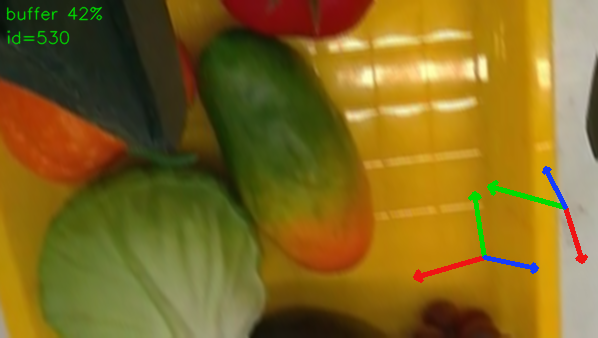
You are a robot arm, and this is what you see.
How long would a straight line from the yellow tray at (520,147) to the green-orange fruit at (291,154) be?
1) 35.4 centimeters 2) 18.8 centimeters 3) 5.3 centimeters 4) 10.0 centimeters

4)

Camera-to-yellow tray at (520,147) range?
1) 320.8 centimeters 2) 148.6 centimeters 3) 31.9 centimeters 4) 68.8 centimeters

3)

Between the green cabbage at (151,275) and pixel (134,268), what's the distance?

0.7 centimeters

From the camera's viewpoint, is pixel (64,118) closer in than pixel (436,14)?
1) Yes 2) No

1)

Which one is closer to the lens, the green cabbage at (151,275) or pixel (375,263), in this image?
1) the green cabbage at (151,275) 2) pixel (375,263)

1)

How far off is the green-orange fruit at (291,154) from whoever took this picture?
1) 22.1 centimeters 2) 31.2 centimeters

2)

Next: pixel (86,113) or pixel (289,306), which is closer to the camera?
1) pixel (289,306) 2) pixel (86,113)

2)

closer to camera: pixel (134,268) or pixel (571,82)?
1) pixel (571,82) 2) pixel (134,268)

2)

